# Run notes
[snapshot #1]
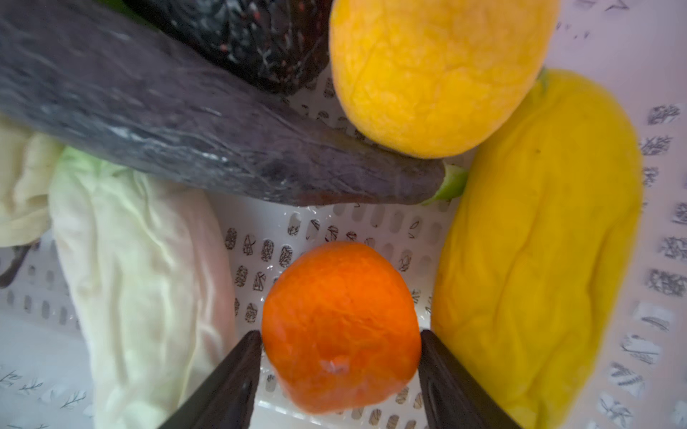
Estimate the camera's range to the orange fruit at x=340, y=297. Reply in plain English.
The depth of the orange fruit at x=340, y=297 is 7.6 cm.
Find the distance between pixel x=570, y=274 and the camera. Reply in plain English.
The depth of pixel x=570, y=274 is 6.9 cm.
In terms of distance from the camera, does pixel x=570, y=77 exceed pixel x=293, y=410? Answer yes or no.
No.
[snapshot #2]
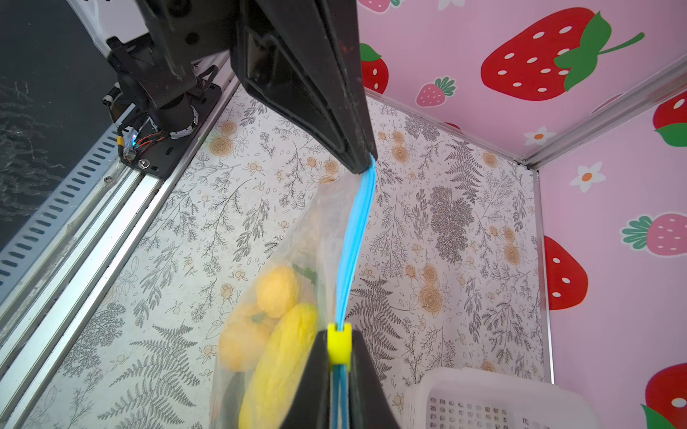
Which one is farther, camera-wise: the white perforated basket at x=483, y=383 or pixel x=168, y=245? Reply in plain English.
Checking the white perforated basket at x=483, y=383 against pixel x=168, y=245, the farther from the camera turns out to be pixel x=168, y=245.
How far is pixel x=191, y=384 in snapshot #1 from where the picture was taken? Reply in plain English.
By my estimate, pixel x=191, y=384 in snapshot #1 is 8.3 cm from the camera.
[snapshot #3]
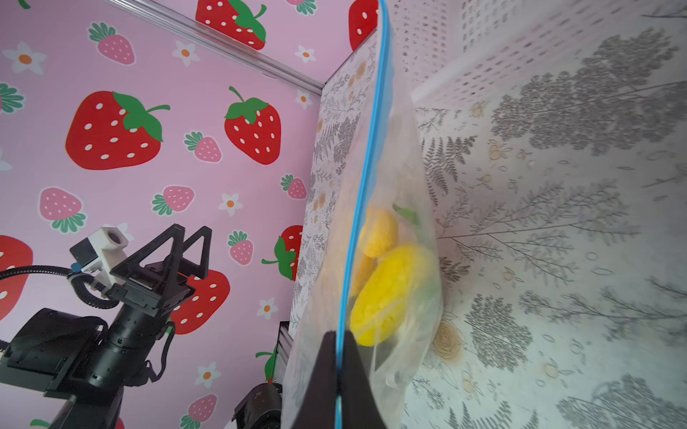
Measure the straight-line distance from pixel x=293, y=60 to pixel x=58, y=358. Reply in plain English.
Between pixel x=293, y=60 and pixel x=58, y=358, the distance is 75.5 cm.
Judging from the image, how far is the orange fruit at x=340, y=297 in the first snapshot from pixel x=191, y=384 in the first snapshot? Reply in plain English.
Going straight from the orange fruit at x=340, y=297 in the first snapshot to pixel x=191, y=384 in the first snapshot covers 6.0 cm.
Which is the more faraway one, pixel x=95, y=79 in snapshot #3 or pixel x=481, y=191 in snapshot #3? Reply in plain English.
Checking pixel x=95, y=79 in snapshot #3 against pixel x=481, y=191 in snapshot #3, the farther from the camera turns out to be pixel x=95, y=79 in snapshot #3.
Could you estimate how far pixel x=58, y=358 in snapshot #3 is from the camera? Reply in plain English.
The distance from the camera to pixel x=58, y=358 in snapshot #3 is 28.0 cm.
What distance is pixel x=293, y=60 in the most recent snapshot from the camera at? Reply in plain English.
The camera is separated from pixel x=293, y=60 in the most recent snapshot by 72.4 cm.
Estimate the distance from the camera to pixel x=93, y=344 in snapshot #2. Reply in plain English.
Pixel x=93, y=344 in snapshot #2 sits 30.2 cm from the camera.
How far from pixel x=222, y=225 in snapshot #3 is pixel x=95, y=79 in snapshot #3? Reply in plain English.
Pixel x=95, y=79 in snapshot #3 and pixel x=222, y=225 in snapshot #3 sit about 42.2 cm from each other.
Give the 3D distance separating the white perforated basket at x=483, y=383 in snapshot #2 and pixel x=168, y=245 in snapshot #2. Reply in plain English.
The segment joining the white perforated basket at x=483, y=383 in snapshot #2 and pixel x=168, y=245 in snapshot #2 has a length of 46.2 cm.
